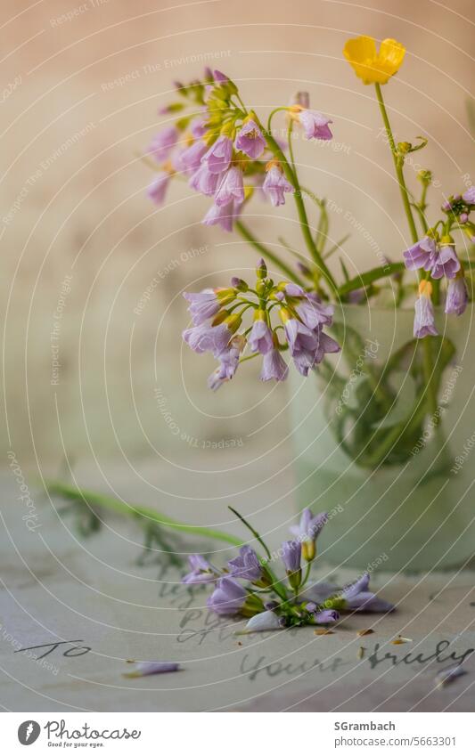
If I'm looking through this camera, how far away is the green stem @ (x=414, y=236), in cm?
Roughly 46.3 centimeters.
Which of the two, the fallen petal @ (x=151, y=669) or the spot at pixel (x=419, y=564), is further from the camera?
The spot at pixel (x=419, y=564).
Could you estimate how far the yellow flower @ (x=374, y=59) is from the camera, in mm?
Roughly 461 millimeters.
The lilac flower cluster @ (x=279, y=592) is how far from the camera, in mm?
Roughly 440 millimeters.
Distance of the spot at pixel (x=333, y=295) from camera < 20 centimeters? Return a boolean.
False
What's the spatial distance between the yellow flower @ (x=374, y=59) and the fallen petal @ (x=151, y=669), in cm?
Roughly 20.7 centimeters.
